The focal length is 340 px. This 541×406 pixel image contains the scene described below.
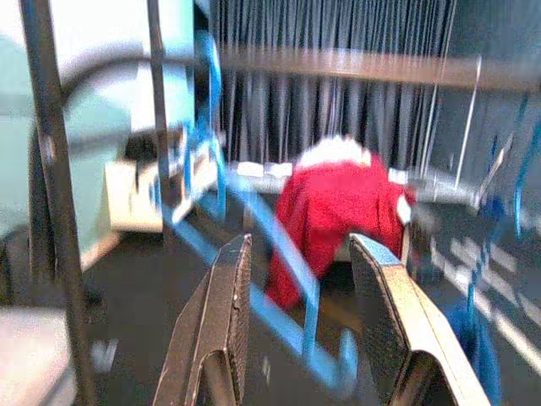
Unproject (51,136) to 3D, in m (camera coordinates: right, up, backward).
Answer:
(-0.176, 0.049, -0.273)

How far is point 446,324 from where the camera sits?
75mm

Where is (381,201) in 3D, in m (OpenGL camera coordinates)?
(0.453, -0.013, -1.408)

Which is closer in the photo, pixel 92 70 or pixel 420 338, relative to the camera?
pixel 420 338

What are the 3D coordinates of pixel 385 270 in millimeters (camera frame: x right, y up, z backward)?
(30, -18, -88)

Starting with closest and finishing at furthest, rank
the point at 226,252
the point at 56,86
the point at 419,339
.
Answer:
the point at 419,339, the point at 226,252, the point at 56,86

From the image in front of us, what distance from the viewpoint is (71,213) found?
30.2cm

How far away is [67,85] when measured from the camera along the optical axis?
0.279 metres

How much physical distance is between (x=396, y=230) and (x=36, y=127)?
127.4cm

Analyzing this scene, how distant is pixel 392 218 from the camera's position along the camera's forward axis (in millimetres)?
1356

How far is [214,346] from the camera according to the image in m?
0.071

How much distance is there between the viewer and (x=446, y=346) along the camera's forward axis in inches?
2.75

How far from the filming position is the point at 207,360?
0.069 metres

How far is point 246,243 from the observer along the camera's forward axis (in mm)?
107

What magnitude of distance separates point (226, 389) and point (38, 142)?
282mm

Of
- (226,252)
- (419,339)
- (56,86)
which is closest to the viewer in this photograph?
(419,339)

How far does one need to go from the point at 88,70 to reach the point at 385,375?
307mm

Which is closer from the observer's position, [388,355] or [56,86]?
[388,355]

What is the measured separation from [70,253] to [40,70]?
0.508 feet

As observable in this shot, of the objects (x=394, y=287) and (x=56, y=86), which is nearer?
(x=394, y=287)

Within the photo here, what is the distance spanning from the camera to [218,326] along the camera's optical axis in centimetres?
7.4

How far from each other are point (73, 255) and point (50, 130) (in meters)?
0.115

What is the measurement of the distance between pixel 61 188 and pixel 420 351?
303mm
